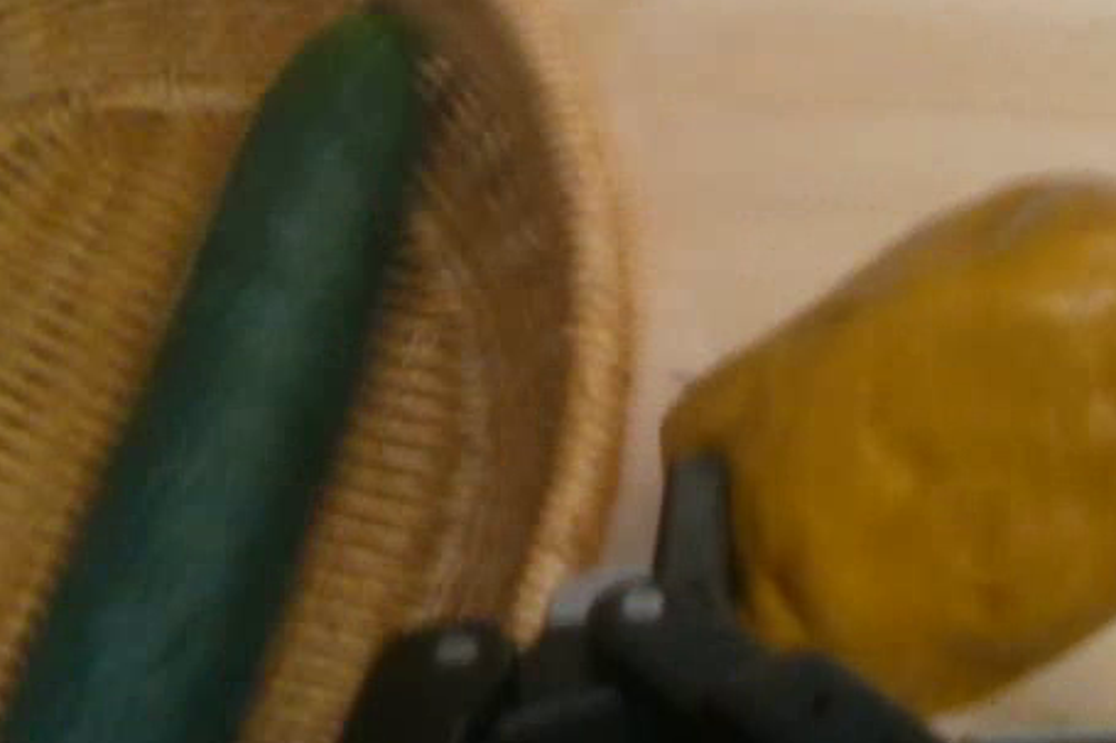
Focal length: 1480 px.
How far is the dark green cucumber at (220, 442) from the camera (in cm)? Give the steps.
Physical span ≈ 3.7 cm
Opposite edges: (130, 410), (329, 481)
Span in pixels = √((329 - 130)² + (481 - 410)²) = 211 px
Depth = focal length × physical span / span in pixels = 1480 × 3.7 / 211 = 26.0 cm
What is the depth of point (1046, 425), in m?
0.16
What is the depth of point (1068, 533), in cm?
15.8
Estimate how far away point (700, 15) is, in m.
0.33
